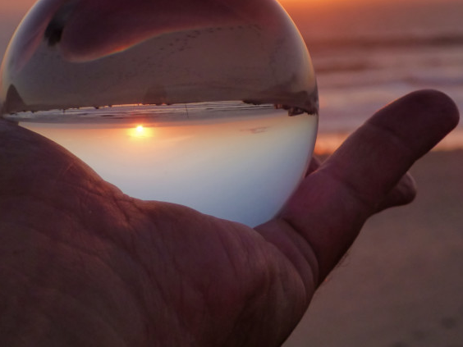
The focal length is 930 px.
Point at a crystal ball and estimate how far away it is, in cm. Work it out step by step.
Position in the image: (168, 82)
Endpoints: (23, 20), (314, 143)
Apparent span = √((314 − 23)² + (143 − 20)²) = 316 px
Physical span ≈ 7.8 cm
Depth = focal length × physical span ÷ apparent span = 930 × 7.8 ÷ 316 = 23.0 cm
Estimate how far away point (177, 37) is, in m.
0.226
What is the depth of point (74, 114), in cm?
23.1
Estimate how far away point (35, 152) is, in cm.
20.9
